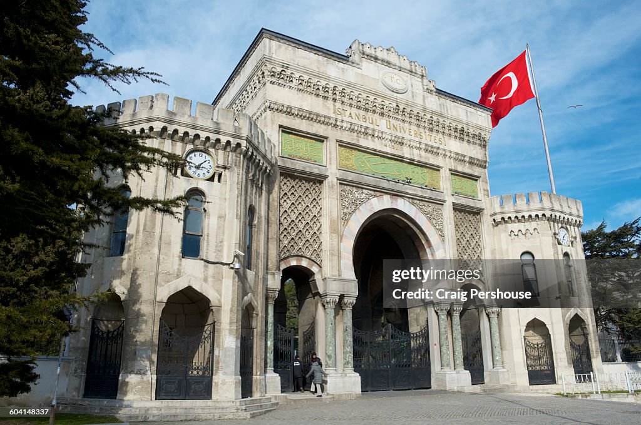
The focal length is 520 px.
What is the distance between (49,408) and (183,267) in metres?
4.48

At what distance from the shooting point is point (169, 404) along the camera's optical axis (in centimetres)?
1241

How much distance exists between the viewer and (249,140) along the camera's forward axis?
51.5 feet

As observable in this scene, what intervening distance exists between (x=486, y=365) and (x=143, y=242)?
1551 cm

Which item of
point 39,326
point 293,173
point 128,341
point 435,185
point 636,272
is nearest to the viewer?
point 39,326

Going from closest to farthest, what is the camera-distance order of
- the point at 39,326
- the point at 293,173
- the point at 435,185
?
the point at 39,326 → the point at 293,173 → the point at 435,185

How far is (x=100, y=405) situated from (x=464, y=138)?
18762mm

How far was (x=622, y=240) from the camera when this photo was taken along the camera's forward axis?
32.6 metres

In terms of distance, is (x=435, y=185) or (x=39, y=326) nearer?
(x=39, y=326)

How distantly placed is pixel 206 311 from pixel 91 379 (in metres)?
3.44

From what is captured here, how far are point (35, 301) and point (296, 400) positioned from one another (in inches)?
380

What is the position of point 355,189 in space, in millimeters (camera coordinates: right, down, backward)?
(1387, -908, -20312)

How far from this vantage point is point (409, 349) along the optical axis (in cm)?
2094

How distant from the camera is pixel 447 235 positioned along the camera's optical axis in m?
22.3

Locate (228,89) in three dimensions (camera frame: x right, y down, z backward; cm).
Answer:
(-394, -528, -2228)

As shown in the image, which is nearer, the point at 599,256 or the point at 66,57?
the point at 66,57

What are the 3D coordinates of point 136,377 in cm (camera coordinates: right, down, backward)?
(-447, 402, -1260)

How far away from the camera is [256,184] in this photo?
16.7 m

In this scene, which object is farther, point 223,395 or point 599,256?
point 599,256

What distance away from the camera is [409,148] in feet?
73.0

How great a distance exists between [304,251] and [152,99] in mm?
7210

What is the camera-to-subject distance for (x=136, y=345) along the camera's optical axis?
1288 cm

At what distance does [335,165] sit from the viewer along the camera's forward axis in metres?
19.9
